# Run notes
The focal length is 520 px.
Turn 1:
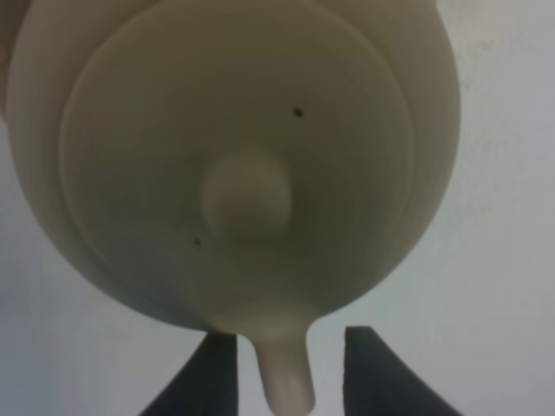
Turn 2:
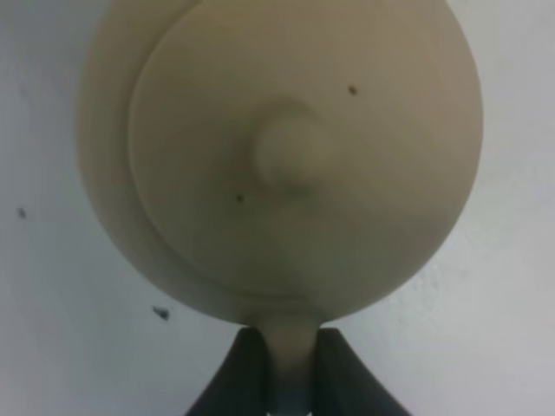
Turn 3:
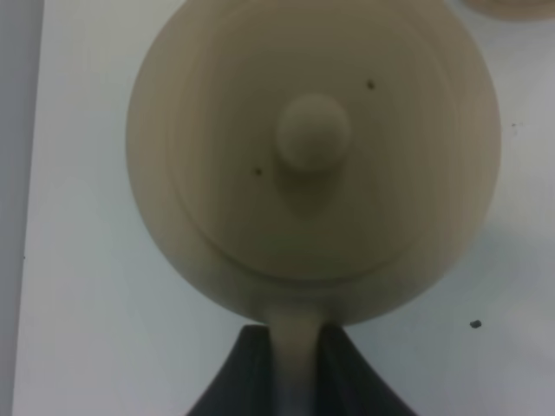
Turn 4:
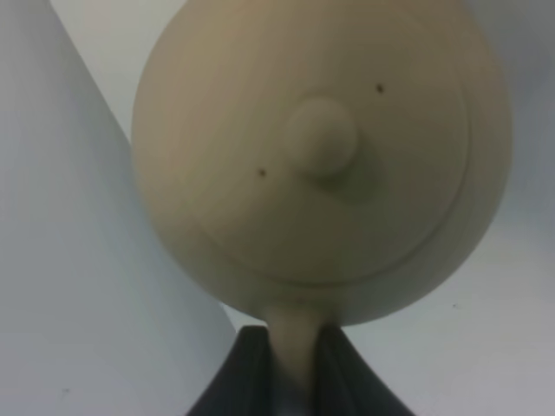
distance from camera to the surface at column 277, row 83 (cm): 10.1
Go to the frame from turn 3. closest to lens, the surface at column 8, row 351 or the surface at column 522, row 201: surface at column 522, row 201
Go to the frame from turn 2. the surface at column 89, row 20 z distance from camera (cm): 17.1
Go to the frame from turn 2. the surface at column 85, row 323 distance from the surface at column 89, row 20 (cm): 11.6
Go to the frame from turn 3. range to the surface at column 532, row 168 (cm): 21.8
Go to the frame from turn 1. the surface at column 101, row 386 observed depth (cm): 20.4
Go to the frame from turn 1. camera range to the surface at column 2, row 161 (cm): 14.8
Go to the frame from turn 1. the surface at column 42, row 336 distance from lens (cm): 18.4
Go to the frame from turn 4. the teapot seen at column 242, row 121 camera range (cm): 10.2
